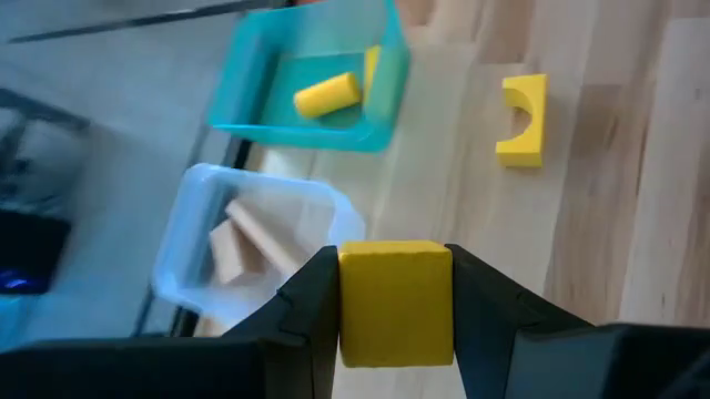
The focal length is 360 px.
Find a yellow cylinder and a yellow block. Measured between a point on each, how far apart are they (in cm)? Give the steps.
Yellow cylinder: at (328, 95), depth ≈ 34.7 cm
Yellow block: at (395, 272), depth ≈ 9.0 cm
Difference in the image plane ≈ 12.6 cm
Depth difference = 34.7 - 9.0 = 25.7 cm
Total distance = sqrt(difference in the image plane^2 + depth difference^2) = sqrt(12.6^2 + 25.7^2) = 28.6 cm
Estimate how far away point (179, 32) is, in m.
2.19
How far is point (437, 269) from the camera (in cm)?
9.0
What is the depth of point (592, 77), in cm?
26.3
